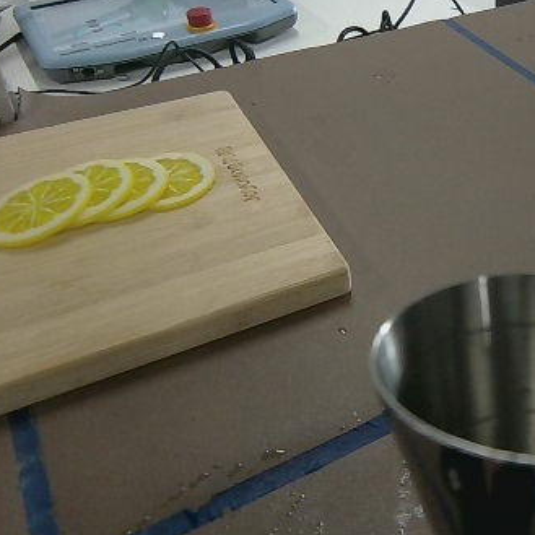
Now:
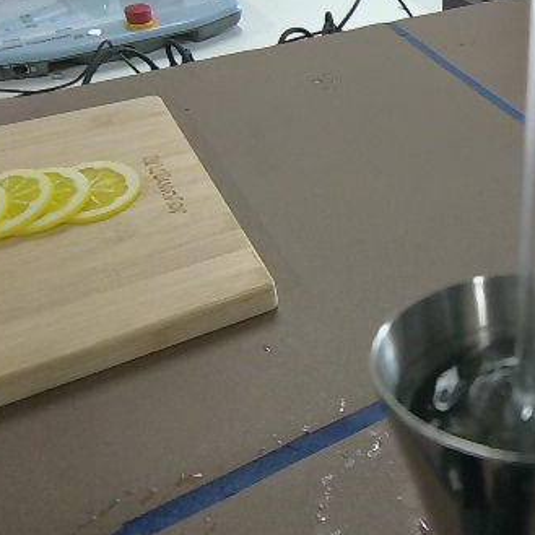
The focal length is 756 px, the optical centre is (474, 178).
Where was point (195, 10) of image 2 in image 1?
[254, 13]
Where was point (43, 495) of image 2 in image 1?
[134, 467]
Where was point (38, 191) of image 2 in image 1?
[119, 179]
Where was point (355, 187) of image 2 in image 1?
[421, 177]
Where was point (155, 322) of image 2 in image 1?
[235, 304]
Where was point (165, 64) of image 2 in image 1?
[228, 63]
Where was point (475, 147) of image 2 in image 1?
out of view
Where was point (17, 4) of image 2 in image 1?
[83, 10]
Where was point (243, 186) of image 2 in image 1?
[311, 176]
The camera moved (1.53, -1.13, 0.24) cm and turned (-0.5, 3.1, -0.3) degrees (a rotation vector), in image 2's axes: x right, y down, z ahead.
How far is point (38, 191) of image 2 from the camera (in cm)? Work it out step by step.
Match in image 1: (119, 179)
Lens distortion: small
With the camera's turn undone = (119, 179) rotated by (0.5, -3.1, 0.3) degrees = (68, 170)
Parallax in x = 68 - 38 = 30 px
Pixels from centre = 68 - 474 = -406 px
Depth = (focal length * move right - pixels from centre * move ahead) / parallax = (756 * 1.53 - (-406) * 0.24) / 30 = (1156.68 - (-97.44)) / 30 = 1254.12 / 30 = 41.8 cm
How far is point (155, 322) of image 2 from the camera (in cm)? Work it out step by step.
Match in image 1: (235, 304)
Lens distortion: small
With the camera's turn undone = (235, 304) rotated by (0.5, -3.1, 0.3) degrees = (189, 298)
Parallax in x = 189 - 155 = 34 px
Pixels from centre = 189 - 474 = -285 px
Depth = (focal length * move right - pixels from centre * move ahead) / parallax = (756 * 1.53 - (-285) * 0.24) / 34 = (1156.68 - (-68.4)) / 34 = 1225.08 / 34 = 36.0 cm
